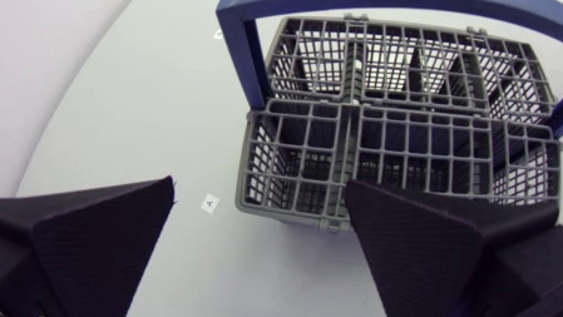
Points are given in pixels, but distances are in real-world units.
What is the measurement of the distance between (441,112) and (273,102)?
0.352 feet

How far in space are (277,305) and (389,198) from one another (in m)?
0.22

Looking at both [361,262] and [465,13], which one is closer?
[465,13]

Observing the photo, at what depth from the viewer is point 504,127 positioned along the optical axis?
0.14 meters

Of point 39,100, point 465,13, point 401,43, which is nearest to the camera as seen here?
point 465,13

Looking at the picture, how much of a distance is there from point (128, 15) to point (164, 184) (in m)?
0.50

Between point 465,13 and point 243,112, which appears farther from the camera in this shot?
point 243,112

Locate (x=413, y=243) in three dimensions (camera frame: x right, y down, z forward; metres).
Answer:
(0.033, 0.022, 0.064)

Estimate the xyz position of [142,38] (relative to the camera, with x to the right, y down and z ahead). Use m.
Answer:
(-0.230, -0.193, 0.398)

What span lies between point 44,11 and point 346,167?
1.672ft

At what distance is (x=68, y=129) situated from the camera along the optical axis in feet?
1.21

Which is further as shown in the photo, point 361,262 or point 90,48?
point 90,48

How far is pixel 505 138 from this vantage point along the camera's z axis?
0.14m

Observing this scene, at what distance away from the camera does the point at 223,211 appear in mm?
287

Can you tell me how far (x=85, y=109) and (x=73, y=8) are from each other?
19.4cm

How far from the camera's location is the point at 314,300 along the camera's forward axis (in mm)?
246

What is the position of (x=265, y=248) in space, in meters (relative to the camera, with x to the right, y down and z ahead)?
(-0.015, 0.089, 0.269)

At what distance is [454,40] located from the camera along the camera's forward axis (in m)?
0.17

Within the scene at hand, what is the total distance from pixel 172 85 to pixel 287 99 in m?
0.24

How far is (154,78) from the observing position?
0.36 metres

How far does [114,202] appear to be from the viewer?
6.4cm

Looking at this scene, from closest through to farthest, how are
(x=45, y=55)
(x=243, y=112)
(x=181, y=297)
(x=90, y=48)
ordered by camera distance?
1. (x=181, y=297)
2. (x=243, y=112)
3. (x=45, y=55)
4. (x=90, y=48)

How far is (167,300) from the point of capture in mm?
267
